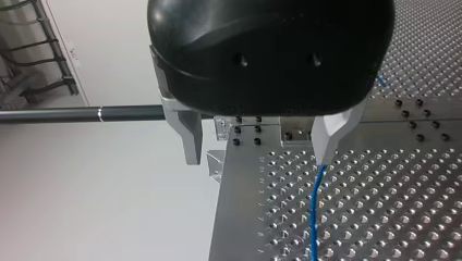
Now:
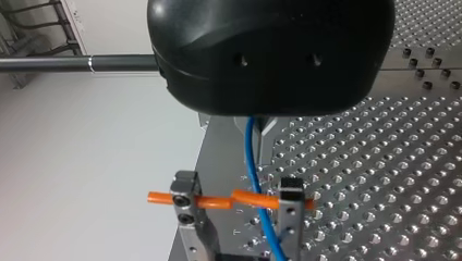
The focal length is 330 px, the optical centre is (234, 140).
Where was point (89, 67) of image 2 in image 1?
[99, 118]
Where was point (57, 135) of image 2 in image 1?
[53, 172]
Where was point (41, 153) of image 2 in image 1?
[38, 191]
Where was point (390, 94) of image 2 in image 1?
[387, 146]
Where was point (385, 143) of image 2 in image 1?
[386, 196]
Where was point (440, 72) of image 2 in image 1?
[430, 123]
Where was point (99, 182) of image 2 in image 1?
[97, 219]
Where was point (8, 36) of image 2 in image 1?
[4, 73]
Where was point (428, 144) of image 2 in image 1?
[425, 197]
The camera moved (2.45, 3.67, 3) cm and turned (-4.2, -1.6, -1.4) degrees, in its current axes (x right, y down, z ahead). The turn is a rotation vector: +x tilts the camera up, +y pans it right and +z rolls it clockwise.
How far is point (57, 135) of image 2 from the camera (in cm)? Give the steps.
Same point in image 1: (53, 172)
Lens distortion: small
Without the rotation = (53, 172) rotated by (4.2, 1.6, 1.4) degrees = (65, 143)
Disparity in x = 65 - 57 = 8 px, too small to triangulate
Depth ≈ 156.6 cm
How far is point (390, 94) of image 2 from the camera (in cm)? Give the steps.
Same point in image 1: (387, 146)
Lens distortion: small
Without the rotation = (387, 146) rotated by (4.2, 1.6, 1.4) degrees = (399, 126)
Disparity in y = 126 - 94 = 32 px
Pixels from centre = 126 - 140 = -14 px
Depth = (focal length × move down - pixels from centre × move ahead) / disparity = (330 × 3.67 - (-14) × 3) / 32 = (1211.1 - (-42)) / 32 = 1253.1 / 32 = 39.2 cm
